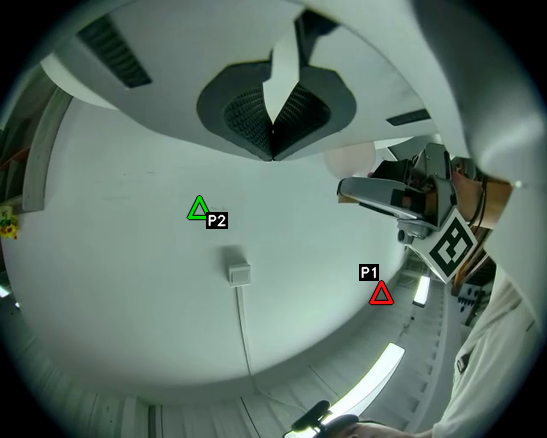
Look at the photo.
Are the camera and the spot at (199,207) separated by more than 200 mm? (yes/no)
yes

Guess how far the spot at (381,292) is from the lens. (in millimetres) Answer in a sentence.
The camera's distance to the spot at (381,292) comes out to 1590 mm.

